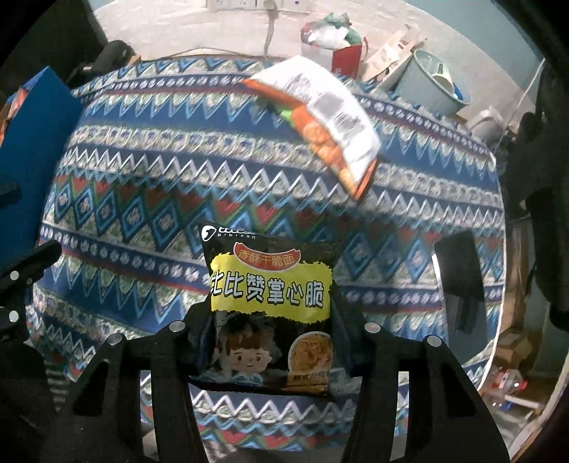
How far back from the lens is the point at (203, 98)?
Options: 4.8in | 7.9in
7.9in
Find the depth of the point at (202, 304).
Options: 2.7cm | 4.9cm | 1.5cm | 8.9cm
8.9cm
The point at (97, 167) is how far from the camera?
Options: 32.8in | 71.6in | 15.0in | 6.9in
6.9in
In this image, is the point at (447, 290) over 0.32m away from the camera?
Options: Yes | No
No
